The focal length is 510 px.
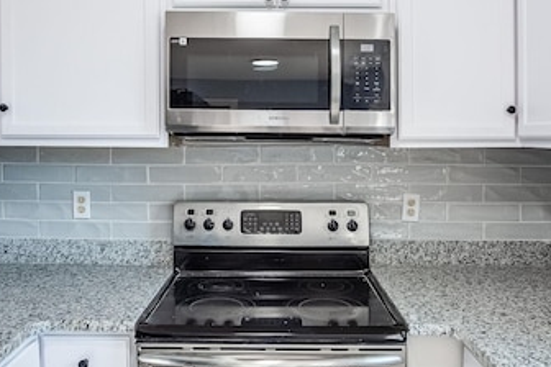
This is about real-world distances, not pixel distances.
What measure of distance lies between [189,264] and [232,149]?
1.56 feet

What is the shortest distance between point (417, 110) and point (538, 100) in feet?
1.22

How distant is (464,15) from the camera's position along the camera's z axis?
5.55 ft

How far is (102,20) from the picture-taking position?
1.67 m

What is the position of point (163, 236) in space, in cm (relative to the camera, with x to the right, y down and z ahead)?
(-46, 21, 207)

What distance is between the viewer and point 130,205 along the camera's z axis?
6.74ft

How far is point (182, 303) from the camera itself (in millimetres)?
1699

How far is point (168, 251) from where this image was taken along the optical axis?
81.4 inches

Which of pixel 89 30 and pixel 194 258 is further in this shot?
pixel 194 258

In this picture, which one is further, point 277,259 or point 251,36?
point 277,259

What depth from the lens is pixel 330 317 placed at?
1.61 metres

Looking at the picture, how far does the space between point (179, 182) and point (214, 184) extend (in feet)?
0.46

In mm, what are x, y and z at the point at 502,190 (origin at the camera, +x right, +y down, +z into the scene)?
(907, 22, 2065)

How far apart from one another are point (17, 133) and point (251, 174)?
2.86 feet

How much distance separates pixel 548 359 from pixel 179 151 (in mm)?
1397

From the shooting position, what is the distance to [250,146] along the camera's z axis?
2.02 m

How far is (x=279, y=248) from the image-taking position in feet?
6.57

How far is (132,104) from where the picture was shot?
5.60 feet

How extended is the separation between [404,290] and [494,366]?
0.52 metres

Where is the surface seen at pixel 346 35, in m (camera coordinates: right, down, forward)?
(0.23, -0.49, 1.61)

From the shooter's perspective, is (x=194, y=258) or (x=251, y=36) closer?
(x=251, y=36)
